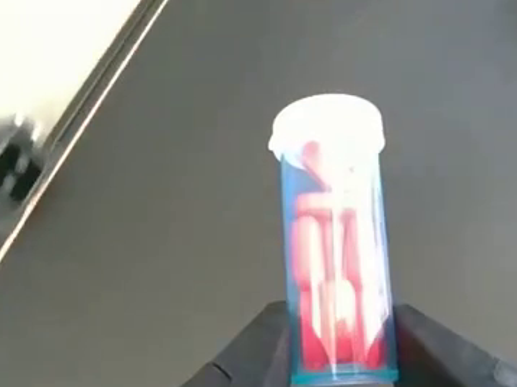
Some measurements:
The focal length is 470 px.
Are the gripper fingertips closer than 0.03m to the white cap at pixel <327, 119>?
No
